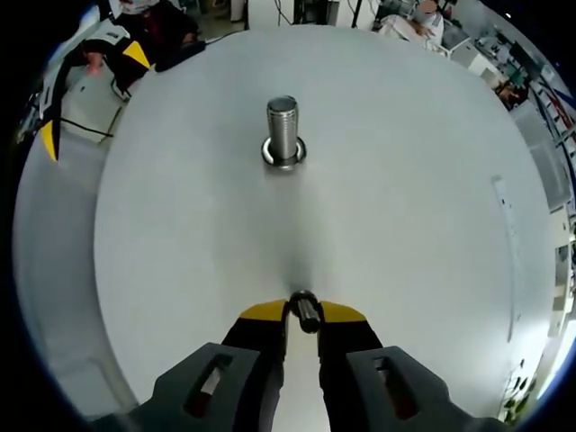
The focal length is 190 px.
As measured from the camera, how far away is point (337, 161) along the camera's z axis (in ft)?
0.539

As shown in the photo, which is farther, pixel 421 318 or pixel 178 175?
pixel 178 175

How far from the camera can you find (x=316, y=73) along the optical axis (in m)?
0.200

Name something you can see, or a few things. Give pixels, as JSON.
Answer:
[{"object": "small bolt", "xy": [307, 310]}]

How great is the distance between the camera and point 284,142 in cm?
12.5

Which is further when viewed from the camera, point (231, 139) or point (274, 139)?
point (231, 139)

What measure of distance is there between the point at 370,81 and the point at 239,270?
0.925 feet

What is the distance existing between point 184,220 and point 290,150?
0.108 m

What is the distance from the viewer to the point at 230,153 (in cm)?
16.5

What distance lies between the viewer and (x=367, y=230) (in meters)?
0.149

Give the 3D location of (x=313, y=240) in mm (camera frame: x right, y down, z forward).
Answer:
(14, 17, 147)

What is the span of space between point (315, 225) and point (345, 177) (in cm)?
5.1

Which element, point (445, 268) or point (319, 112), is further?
point (319, 112)

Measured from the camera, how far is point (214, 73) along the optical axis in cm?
20.2

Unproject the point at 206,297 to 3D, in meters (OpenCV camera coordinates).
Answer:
(-0.072, 0.063, 0.134)

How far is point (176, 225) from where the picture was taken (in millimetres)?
147

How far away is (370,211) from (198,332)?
180mm

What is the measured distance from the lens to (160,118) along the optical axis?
18.1cm
